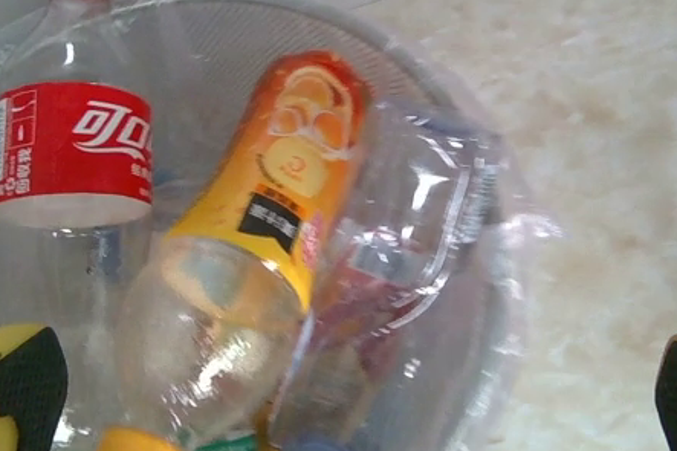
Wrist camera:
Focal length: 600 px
Viewing this image upside down (turned, not mirrored), which side of the orange-labelled bottle at 286,167 is the red-labelled bottle at 72,142 on, left or right?
1: left
2: right
Answer: 2
Where, left or right, would the red-labelled bottle at 72,142 be in a top-bottom flipped copy of the picture?
1: left
2: right
Answer: 1
